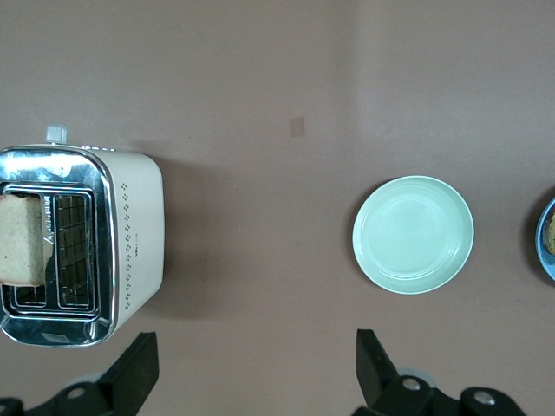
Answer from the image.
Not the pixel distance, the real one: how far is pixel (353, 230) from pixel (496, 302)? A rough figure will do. 29 cm
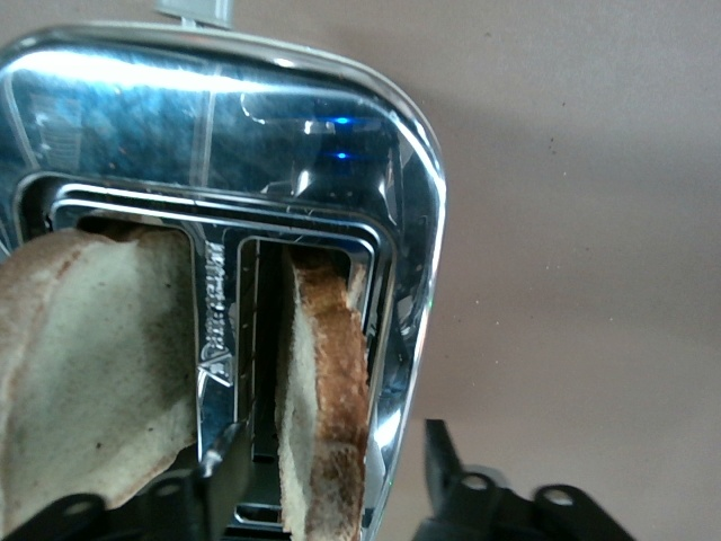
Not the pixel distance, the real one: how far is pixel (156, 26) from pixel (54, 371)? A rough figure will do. 10 cm
